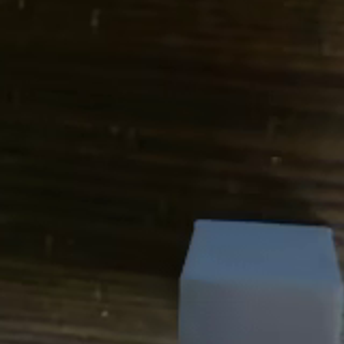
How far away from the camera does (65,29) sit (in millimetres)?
126

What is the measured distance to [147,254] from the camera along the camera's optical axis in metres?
0.136

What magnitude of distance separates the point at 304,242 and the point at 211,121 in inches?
1.08

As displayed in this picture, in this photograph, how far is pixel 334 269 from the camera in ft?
0.370

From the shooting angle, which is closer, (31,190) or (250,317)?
(250,317)

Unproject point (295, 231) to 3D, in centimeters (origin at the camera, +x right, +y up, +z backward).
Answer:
(2.3, -1.1, -12.7)

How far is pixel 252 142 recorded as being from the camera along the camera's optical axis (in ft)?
0.418

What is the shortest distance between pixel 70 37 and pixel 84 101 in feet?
0.038

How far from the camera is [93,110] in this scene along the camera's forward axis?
130 mm

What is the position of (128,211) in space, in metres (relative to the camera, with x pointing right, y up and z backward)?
(-0.008, -0.008, -0.134)

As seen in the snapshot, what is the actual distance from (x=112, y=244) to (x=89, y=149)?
0.019m

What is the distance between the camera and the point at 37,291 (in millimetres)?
140

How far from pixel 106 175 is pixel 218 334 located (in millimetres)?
40

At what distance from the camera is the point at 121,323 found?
0.460ft

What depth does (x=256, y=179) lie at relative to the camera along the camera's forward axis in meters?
0.129

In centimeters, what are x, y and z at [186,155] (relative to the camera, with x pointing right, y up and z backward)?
(0.3, 0.3, -13.0)

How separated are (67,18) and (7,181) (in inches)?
1.28

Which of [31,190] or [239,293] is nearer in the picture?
[239,293]

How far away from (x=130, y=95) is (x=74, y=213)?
0.083 ft

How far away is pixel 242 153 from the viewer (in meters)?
0.128
